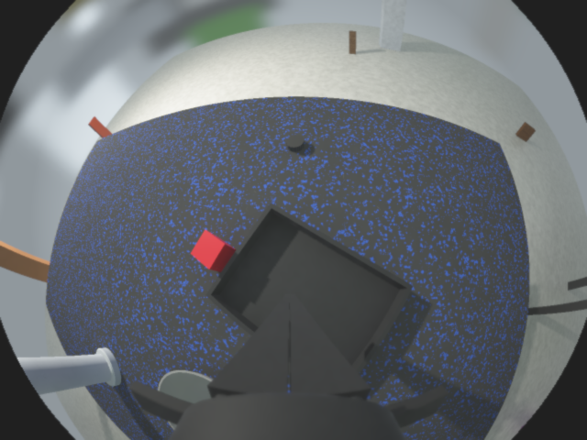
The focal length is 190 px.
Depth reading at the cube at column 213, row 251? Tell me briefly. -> Estimated at 0.213 m.
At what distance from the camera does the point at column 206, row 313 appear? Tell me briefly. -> Roughly 0.221 m from the viewpoint.
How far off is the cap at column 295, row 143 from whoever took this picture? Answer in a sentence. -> The depth is 0.285 m.
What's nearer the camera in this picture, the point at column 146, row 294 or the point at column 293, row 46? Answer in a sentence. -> I'd say the point at column 146, row 294.
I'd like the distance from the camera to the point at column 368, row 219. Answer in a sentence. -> I'd say 0.237 m.
